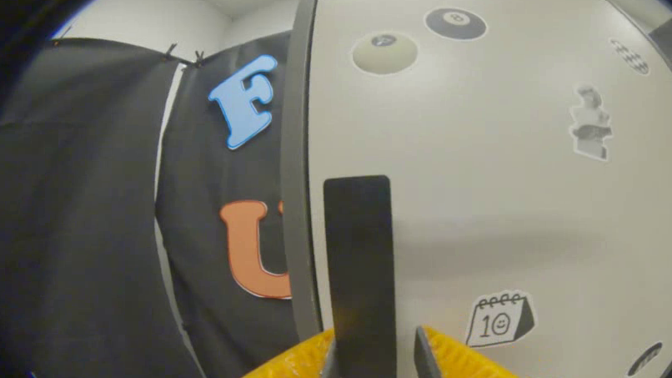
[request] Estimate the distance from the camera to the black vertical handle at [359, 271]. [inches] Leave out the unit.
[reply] 4.4
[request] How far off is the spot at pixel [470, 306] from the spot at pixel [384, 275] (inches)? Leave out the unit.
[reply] 2.5
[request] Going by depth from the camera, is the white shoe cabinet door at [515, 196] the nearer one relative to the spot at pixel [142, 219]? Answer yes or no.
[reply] yes
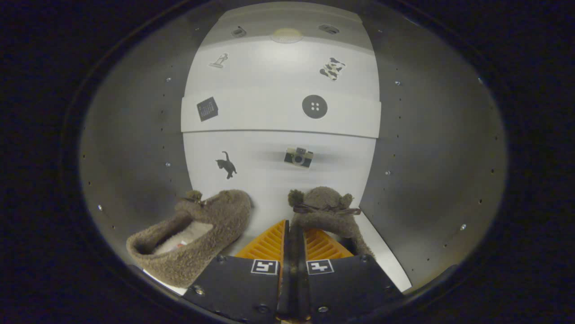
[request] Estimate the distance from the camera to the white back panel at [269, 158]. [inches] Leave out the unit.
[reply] 9.1
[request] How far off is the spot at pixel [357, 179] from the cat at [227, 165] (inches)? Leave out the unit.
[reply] 9.2
